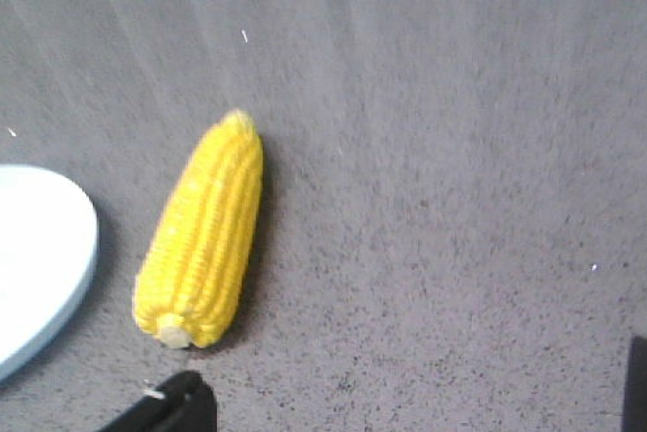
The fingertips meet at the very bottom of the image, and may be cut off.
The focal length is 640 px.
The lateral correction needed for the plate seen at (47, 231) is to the left.
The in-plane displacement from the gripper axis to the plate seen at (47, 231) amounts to 23.2 cm to the left and 6.8 cm down.
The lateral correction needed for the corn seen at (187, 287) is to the left.
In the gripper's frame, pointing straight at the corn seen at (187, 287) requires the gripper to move down.
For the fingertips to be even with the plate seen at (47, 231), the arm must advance 28.1 cm.
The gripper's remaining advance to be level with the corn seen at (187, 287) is 18.8 cm.
